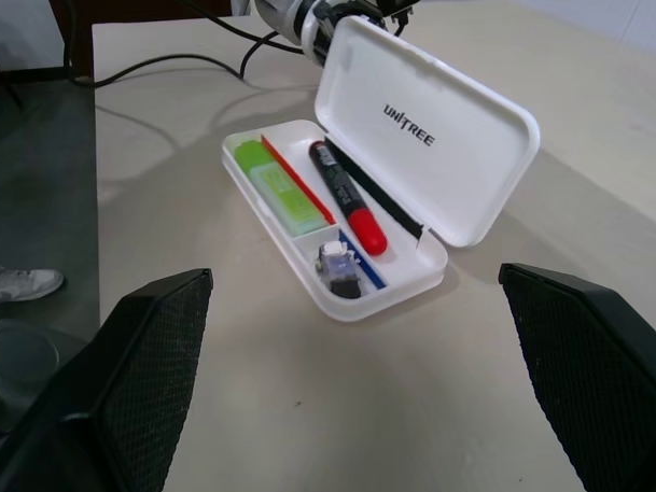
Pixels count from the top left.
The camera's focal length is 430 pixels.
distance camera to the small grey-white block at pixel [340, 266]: 26.8cm.
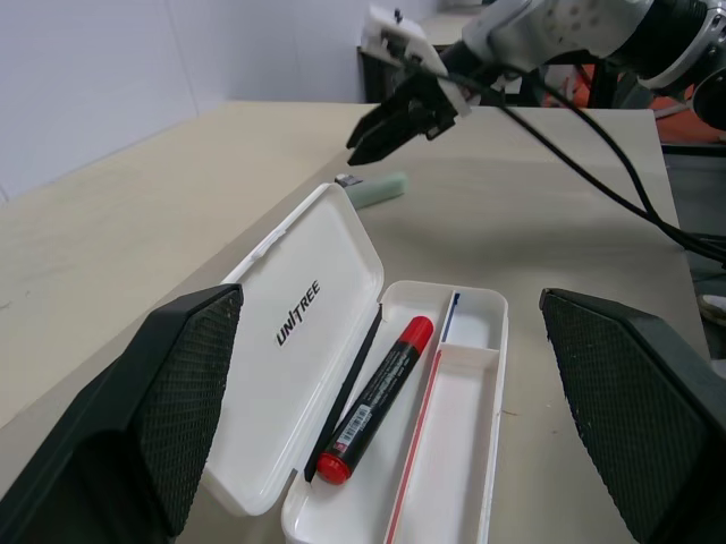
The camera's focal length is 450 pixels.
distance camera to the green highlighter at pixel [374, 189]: 46.2cm.
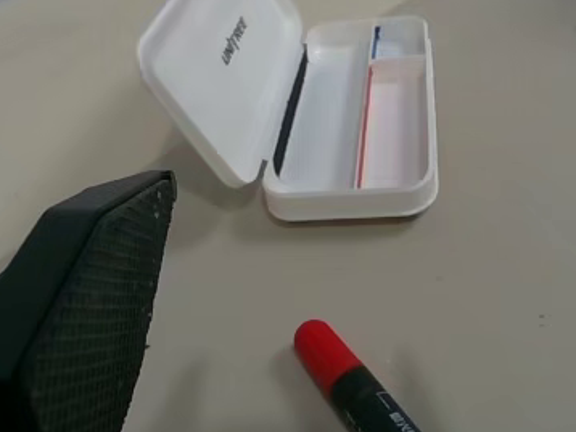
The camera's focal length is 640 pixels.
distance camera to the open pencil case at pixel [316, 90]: 36.6cm.
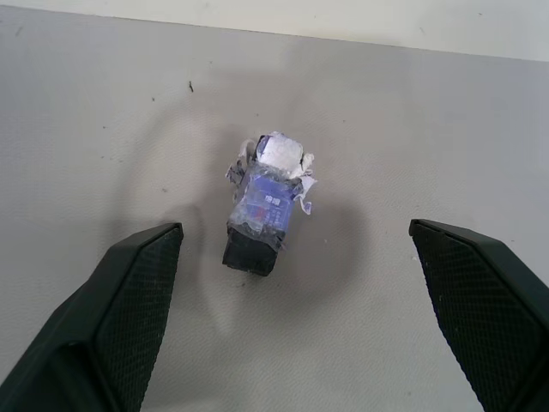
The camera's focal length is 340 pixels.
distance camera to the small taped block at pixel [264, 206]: 9.8cm.
